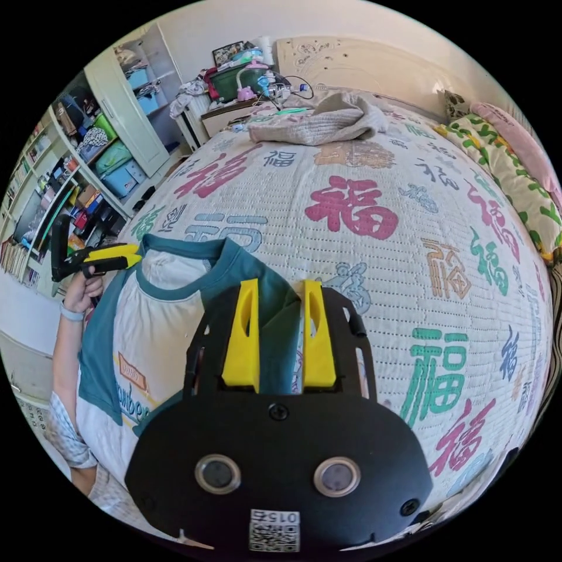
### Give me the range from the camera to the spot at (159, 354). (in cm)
16.5 centimeters

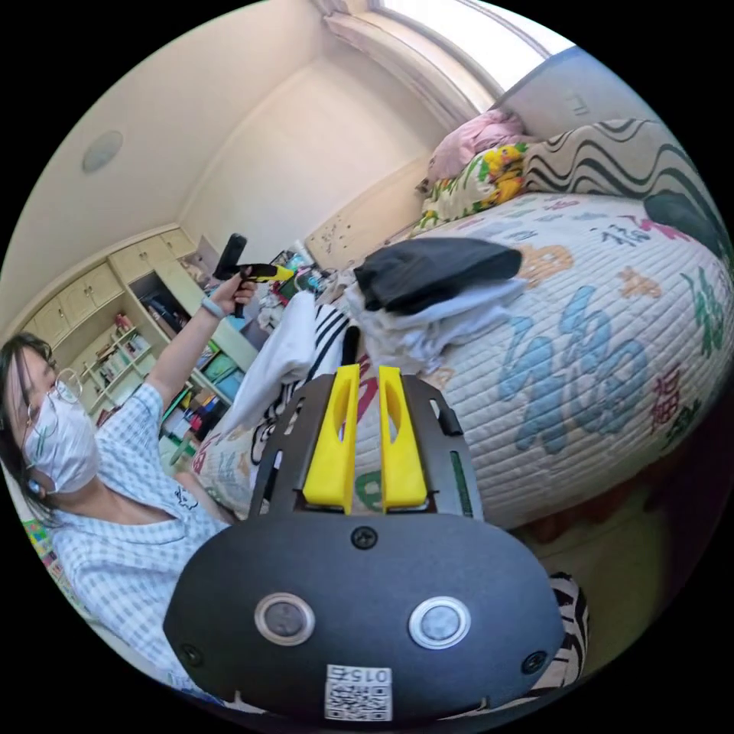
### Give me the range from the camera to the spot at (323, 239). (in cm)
227.2 centimeters

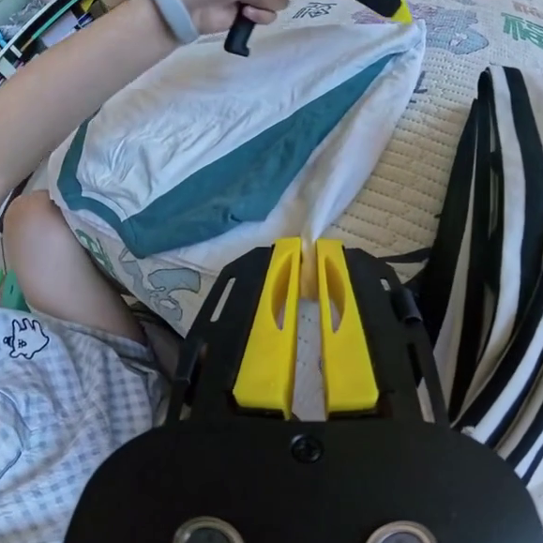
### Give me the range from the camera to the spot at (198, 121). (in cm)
26.7 centimeters

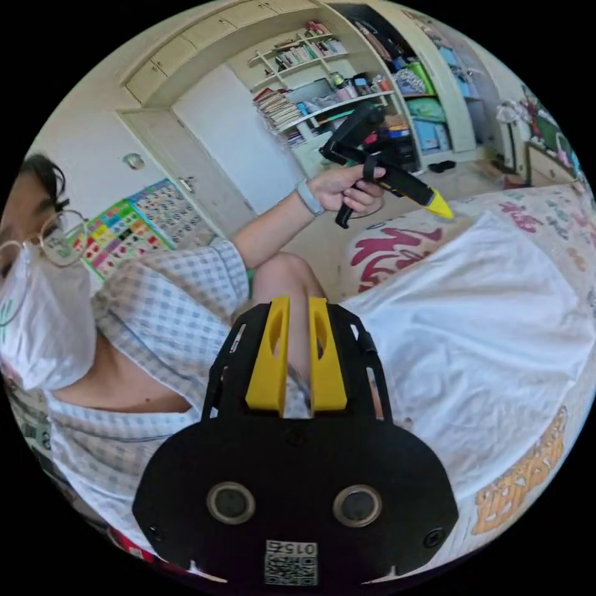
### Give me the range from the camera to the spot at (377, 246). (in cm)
27.8 centimeters

